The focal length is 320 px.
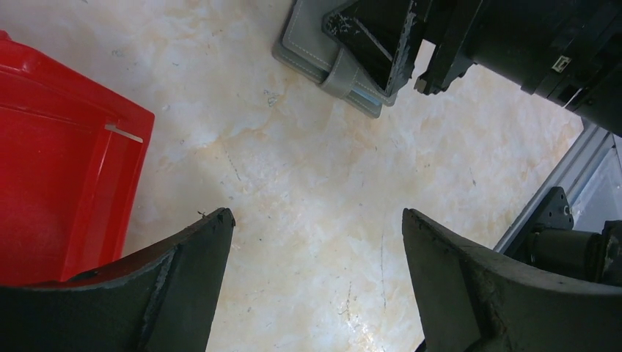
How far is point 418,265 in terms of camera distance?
126 mm

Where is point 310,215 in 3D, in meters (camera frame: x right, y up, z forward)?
(-0.004, -0.030, 0.241)

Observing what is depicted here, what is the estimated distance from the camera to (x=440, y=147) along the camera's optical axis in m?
0.317

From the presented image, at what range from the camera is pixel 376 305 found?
275 millimetres

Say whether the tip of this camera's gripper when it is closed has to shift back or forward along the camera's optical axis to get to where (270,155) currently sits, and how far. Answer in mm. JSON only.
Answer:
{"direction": "forward", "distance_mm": 75}

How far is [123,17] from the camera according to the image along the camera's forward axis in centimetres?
17.9

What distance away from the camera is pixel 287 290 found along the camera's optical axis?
0.758ft

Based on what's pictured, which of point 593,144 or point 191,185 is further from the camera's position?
point 593,144

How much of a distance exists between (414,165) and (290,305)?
0.167m

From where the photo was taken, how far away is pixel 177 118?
0.635ft

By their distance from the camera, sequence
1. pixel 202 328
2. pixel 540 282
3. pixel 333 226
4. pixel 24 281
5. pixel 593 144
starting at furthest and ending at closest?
pixel 593 144 → pixel 333 226 → pixel 24 281 → pixel 202 328 → pixel 540 282

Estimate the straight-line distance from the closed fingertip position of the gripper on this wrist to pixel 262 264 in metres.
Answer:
0.092

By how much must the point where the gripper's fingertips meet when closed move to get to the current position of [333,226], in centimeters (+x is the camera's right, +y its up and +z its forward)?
(1.4, -2.1, 10.3)

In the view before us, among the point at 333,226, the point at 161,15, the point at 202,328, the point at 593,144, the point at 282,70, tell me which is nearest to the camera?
the point at 202,328

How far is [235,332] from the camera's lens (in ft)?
0.695

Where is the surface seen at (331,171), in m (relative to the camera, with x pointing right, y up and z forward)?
(0.012, 0.004, 0.251)

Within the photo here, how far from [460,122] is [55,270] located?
1.148 ft

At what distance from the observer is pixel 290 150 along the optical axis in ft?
0.763

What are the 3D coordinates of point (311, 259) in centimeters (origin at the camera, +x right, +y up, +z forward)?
(-0.4, -6.3, 24.1)

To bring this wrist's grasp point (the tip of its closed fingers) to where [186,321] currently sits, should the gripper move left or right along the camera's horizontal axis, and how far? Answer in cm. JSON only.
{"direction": "left", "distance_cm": 4.0}

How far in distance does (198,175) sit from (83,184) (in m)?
0.070

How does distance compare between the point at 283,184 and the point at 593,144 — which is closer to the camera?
the point at 283,184

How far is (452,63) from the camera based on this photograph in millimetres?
163

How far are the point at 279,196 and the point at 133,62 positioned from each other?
122 millimetres

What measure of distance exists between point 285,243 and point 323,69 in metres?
0.130

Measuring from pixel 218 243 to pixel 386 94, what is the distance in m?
0.132

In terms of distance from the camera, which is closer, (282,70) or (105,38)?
(105,38)
